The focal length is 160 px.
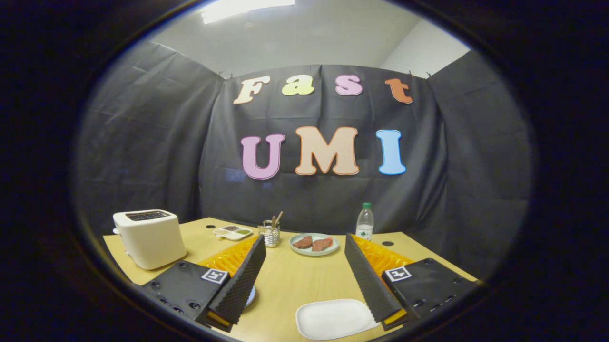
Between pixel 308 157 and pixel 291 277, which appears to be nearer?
pixel 291 277

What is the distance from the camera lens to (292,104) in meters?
0.959

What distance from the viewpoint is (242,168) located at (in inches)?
38.51

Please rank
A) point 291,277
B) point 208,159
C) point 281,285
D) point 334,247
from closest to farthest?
1. point 281,285
2. point 291,277
3. point 334,247
4. point 208,159

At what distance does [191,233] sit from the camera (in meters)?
0.566

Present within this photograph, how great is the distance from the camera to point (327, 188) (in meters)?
0.895

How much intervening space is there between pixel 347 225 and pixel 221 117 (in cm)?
128.1

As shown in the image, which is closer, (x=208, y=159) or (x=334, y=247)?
(x=334, y=247)

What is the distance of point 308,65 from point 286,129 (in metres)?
0.722

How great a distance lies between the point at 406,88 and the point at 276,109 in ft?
3.388

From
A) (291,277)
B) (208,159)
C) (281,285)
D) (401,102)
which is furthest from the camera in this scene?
(208,159)

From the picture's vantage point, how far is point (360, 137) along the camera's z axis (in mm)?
885

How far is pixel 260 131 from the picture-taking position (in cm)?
97.5

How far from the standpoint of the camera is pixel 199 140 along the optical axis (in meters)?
0.934

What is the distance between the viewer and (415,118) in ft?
2.697

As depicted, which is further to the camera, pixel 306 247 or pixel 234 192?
pixel 234 192

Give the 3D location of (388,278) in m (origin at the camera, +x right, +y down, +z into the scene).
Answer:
(0.044, 0.063, 0.059)

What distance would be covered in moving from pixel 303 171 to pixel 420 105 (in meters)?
1.019

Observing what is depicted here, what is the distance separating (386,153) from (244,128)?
3.126 ft

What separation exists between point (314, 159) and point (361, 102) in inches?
21.72

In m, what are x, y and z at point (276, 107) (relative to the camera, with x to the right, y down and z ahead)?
(-0.224, -0.556, 0.973)

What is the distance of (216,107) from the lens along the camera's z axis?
100.8cm

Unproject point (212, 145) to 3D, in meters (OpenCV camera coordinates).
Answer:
(-0.723, -0.271, 0.990)
